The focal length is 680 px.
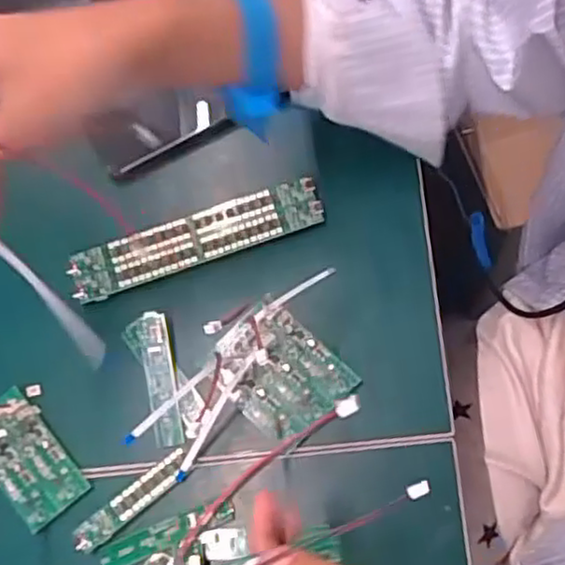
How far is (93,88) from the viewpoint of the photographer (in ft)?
1.139

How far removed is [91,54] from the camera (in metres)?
0.337

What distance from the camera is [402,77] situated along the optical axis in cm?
39.6

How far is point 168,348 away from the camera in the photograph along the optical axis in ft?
1.444

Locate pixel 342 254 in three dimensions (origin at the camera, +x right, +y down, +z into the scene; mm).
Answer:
(41, -16, 454)

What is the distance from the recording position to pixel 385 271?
1.478ft

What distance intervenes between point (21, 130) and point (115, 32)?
0.204 feet

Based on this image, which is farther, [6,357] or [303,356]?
[6,357]

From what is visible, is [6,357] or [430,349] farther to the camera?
[6,357]

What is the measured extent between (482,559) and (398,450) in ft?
0.507

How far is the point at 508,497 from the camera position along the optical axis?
1.593 feet

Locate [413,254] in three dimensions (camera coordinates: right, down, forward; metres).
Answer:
(0.088, -0.017, 0.450)

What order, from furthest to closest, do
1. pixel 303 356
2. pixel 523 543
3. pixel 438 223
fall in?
pixel 438 223, pixel 523 543, pixel 303 356

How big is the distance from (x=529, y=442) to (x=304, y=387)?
0.200 meters

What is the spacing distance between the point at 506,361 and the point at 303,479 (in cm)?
21.2

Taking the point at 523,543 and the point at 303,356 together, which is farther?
the point at 523,543

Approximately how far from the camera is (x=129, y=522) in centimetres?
40.7

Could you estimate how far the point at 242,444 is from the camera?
1.379ft

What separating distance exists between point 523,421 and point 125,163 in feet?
1.135

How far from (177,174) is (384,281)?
0.162m

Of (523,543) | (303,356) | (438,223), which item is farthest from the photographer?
(438,223)

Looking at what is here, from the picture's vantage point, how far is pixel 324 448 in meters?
0.411

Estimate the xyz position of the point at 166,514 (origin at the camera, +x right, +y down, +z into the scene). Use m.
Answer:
(-0.070, 0.142, 0.407)
